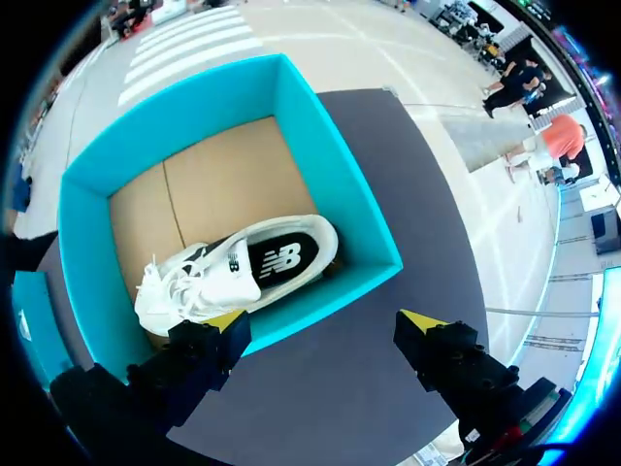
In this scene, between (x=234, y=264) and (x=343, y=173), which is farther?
(x=343, y=173)

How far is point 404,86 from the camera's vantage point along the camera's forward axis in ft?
4.800

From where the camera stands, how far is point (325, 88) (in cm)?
122.0

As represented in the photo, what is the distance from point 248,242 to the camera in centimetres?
20.6

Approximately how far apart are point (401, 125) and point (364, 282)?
38.8 cm

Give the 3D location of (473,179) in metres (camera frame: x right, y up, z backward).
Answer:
(1.465, 0.585, -1.543)

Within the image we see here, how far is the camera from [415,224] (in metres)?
0.357

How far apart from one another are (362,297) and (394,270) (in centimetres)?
14.7

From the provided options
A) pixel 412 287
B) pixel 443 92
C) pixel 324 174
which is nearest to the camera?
pixel 324 174

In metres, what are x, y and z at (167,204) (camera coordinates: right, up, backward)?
(-0.243, 0.054, -0.246)

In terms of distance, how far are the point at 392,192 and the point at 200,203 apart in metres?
0.324

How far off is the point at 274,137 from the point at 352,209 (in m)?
0.199

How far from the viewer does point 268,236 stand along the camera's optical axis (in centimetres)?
22.2

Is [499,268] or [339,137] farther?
[499,268]

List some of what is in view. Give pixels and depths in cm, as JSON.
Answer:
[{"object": "shoe", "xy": [244, 267], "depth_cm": 16.9}]

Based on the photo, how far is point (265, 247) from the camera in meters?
0.235

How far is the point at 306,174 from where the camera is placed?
0.954 ft

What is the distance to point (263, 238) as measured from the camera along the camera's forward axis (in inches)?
8.78
